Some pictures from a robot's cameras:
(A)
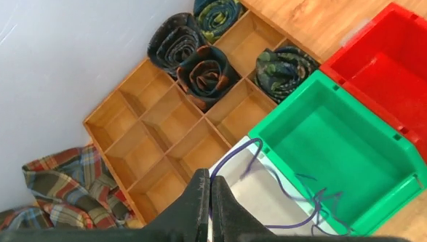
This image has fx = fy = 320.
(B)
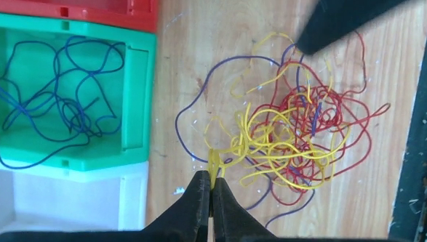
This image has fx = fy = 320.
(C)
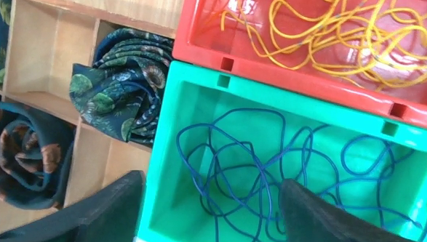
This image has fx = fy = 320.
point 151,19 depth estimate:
0.27 m.
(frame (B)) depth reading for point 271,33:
0.30 m.
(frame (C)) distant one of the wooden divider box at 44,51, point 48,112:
The wooden divider box at 44,51.
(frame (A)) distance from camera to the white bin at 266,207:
0.44 m.
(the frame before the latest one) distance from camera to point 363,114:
0.31 m.
